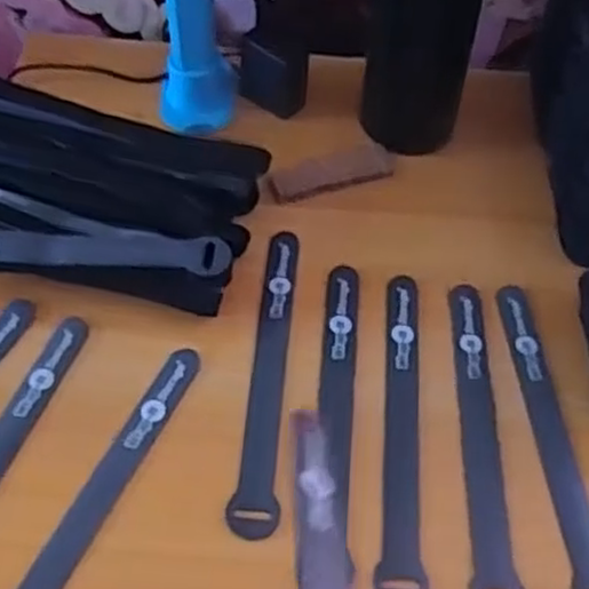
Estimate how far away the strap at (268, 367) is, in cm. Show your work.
Endpoints: (272, 235), (251, 540)
Physical span ≈ 17.2 cm
Apparent span = √((272 - 251)² + (540 - 235)²) = 306 px
Focal length ≈ 820 px
Distance from the camera = focal length × physical span / apparent span = 820 × 17.2 / 306 = 46.1 cm
